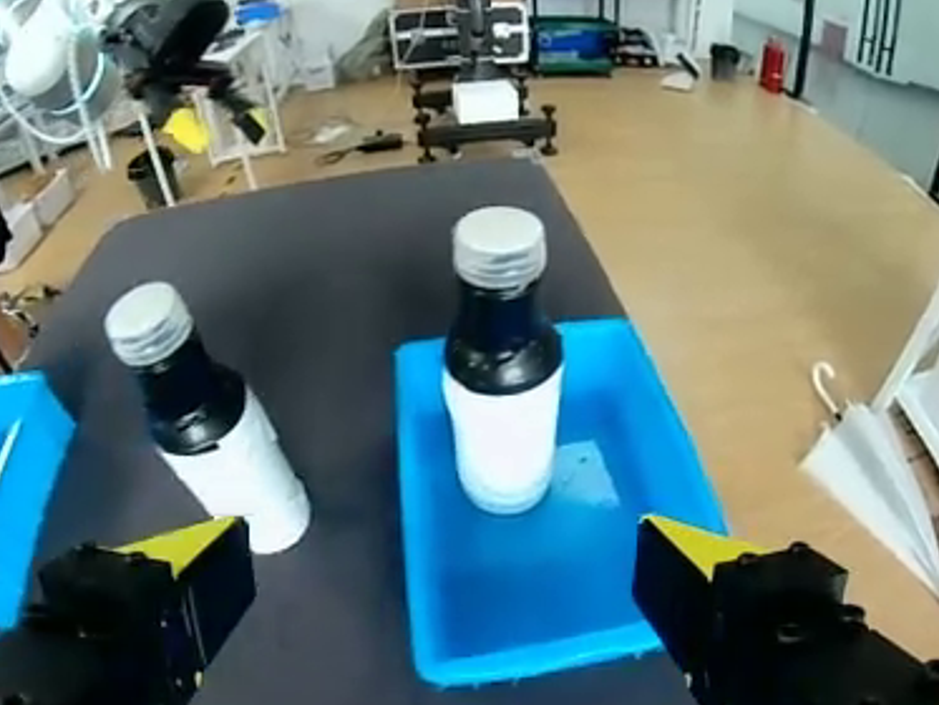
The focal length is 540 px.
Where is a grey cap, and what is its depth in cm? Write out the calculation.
Location: (499, 242)
Edges: (454, 248), (545, 248)
Span in pixels = 545 - 454 = 91 px
True span ≈ 3.9 cm
Depth = focal length · true span / span in pixels = 540 · 3.9 / 91 = 23.1 cm
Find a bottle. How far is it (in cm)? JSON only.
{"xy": [212, 431], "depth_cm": 24.6}
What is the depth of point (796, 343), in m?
1.48
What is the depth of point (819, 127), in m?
2.86
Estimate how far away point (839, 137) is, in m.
2.76
